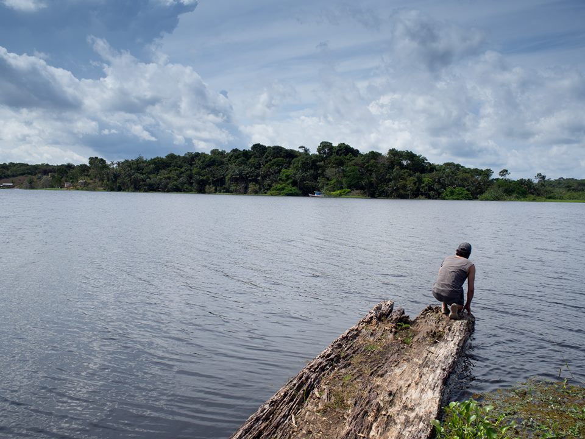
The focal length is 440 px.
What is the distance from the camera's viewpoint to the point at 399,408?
20.6 feet

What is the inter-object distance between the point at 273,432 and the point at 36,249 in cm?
2376

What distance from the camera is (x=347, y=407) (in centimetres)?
642

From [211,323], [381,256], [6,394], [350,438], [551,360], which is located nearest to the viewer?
[350,438]

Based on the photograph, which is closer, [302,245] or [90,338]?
[90,338]

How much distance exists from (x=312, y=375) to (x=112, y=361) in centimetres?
506

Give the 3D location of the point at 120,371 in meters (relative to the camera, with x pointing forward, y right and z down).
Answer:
(9.26, -3.66, 3.22)

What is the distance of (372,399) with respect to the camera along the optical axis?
21.6 ft

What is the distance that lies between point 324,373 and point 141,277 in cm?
1297

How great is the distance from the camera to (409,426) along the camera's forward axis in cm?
585

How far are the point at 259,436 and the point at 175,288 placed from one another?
1181cm

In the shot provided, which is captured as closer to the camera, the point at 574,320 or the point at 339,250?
the point at 574,320

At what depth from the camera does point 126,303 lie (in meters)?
14.3

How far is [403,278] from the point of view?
19609 millimetres

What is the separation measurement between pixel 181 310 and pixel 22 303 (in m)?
5.06

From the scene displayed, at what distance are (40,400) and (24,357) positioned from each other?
89.7 inches

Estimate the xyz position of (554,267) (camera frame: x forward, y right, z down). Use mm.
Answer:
(23453, 14134, 2577)

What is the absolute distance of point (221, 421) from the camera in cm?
744

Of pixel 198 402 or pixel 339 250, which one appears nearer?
pixel 198 402

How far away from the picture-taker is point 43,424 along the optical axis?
717 centimetres

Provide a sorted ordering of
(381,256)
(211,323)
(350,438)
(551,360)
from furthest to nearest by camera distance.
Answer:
(381,256) > (211,323) > (551,360) > (350,438)

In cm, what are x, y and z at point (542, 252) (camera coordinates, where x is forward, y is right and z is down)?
(2908, 1667, 218)

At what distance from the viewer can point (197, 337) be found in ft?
37.7
